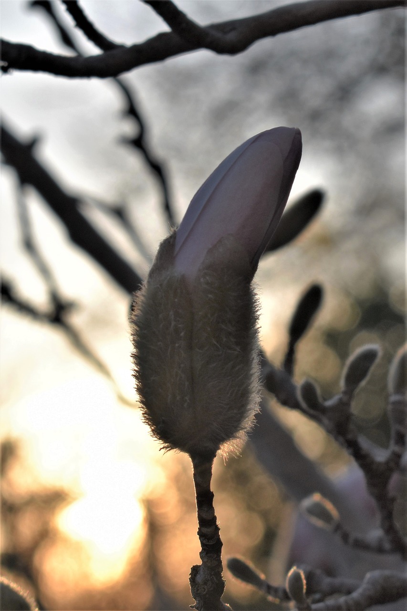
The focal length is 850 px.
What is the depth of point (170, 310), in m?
0.143
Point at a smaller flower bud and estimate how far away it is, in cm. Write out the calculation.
Location: (359, 368)
Edge pixels: (343, 392), (373, 344)
Size in pixels = √((373 − 343)² + (392 − 344)²) = 57 px
True size ≈ 1.3 cm
Depth = focal length × true size ÷ size in pixels = 850 × 1.3 ÷ 57 = 19.4 cm
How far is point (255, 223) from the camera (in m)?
0.143
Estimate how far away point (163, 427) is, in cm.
14.5
